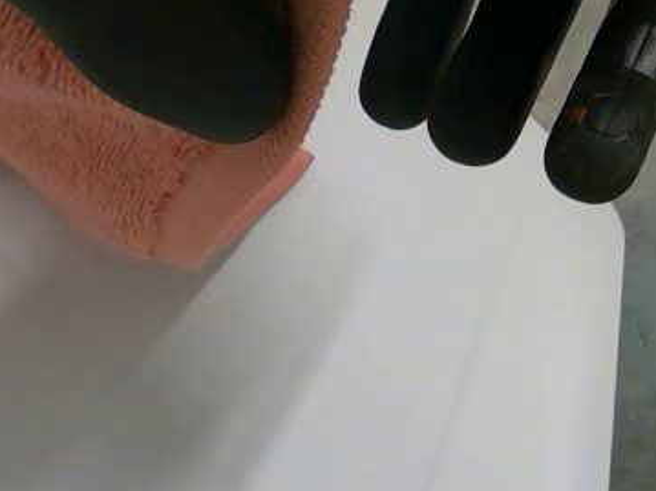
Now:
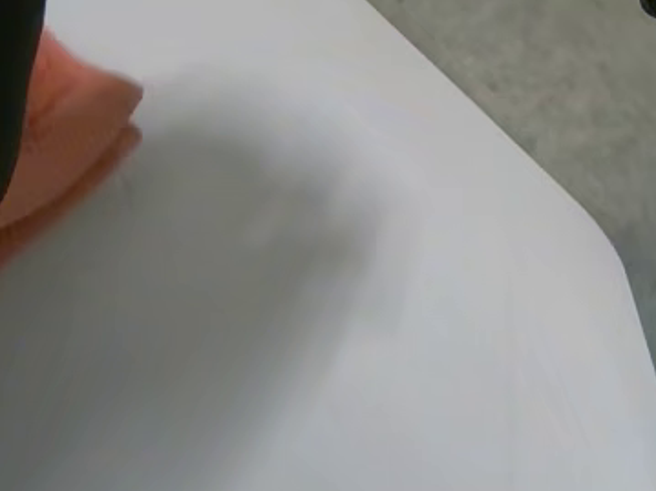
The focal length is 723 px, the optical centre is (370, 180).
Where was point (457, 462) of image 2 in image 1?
[448, 320]
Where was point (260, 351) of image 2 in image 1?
[356, 256]
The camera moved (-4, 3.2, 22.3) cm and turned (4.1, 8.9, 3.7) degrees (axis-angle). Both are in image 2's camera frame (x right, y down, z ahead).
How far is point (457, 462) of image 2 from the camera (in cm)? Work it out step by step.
Match in image 1: (448, 320)
Lens distortion: small
With the camera's turn undone = (448, 320) rotated by (-4.1, -8.9, -3.7) degrees = (346, 372)
Parallax in x = 346 − 457 = -111 px
Pixels from centre = 346 − 370 = -24 px
Depth = (focal length × move right − pixels from centre × move ahead) ÷ parallax = (723 × (-4) − (-24) × 22.3) ÷ (-111) = (-2892 − (-535.2)) ÷ (-111) = -2356.8 ÷ (-111) = 21.2 cm
